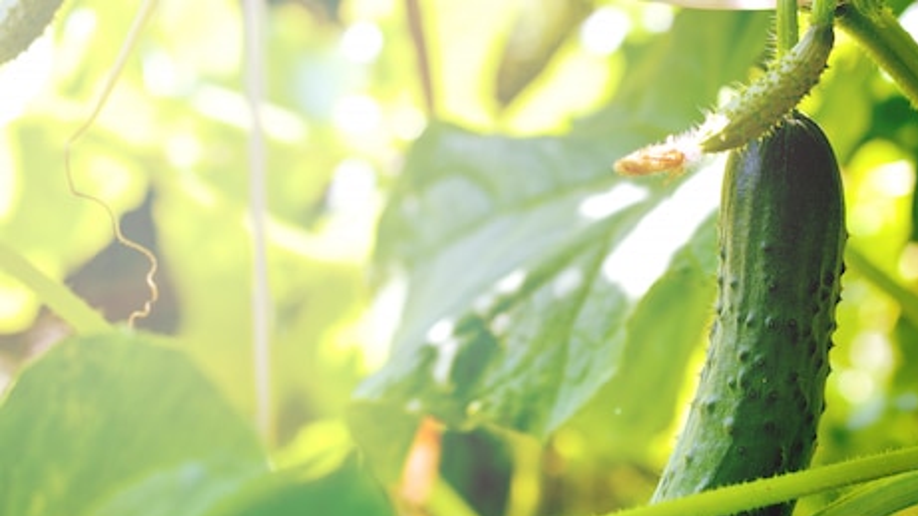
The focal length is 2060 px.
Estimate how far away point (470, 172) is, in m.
0.643
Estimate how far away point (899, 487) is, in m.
0.430
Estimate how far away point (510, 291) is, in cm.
57.8
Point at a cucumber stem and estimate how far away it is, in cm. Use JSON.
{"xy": [711, 507], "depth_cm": 41.1}
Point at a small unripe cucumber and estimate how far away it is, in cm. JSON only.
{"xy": [751, 365], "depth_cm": 45.5}
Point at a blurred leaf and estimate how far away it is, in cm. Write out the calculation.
Position in the image: (542, 246)
Edge pixels: (403, 405), (741, 18)
Span in pixels = √((741 − 403)² + (405 − 18)²) = 514 px
True span ≈ 14.6 cm
Distance from the camera = focal length × true span ÷ span in pixels = 2060 × 14.6 ÷ 514 = 58.5 cm
